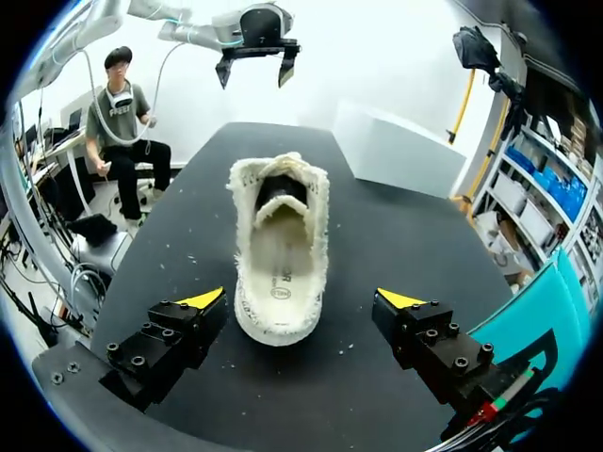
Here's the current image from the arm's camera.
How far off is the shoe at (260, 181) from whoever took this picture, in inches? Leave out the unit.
8.0
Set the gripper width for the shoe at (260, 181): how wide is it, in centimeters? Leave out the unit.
7.3
